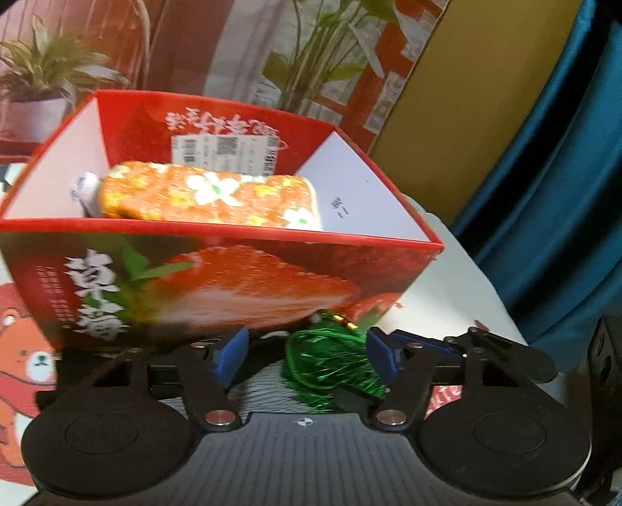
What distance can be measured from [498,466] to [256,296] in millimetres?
152

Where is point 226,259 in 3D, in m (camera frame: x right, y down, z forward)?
(-0.041, 0.001, 0.140)

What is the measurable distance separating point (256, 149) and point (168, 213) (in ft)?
0.572

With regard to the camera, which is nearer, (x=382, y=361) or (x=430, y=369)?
(x=430, y=369)

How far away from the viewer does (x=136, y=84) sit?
35.1 centimetres

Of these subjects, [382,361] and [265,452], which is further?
[382,361]

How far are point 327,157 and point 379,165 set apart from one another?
0.338m

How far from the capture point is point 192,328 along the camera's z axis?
0.175 m

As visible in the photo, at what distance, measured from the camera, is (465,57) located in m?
0.427

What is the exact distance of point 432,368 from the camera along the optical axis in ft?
0.266

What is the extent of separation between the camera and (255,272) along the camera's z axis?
0.154 metres

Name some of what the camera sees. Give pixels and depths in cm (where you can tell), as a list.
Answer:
- tassel (331, 362)
- red strawberry box (233, 288): 15.9 cm
- blue curtain (564, 195)

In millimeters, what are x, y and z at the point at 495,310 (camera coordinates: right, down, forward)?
(315, 88, 410)

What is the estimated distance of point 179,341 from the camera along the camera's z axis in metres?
0.181

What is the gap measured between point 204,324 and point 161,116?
0.744 feet

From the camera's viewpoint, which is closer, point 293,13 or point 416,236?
point 416,236

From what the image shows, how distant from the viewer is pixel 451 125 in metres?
0.535

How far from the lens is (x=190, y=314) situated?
163mm
